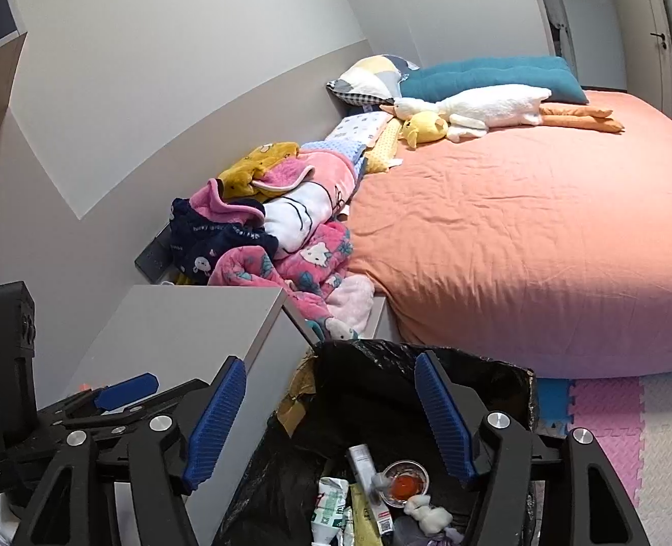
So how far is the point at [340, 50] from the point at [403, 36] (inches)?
31.2
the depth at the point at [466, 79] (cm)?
129.5
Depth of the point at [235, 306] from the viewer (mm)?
433
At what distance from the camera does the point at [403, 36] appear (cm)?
200.5
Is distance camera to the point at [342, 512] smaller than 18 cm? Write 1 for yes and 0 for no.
0
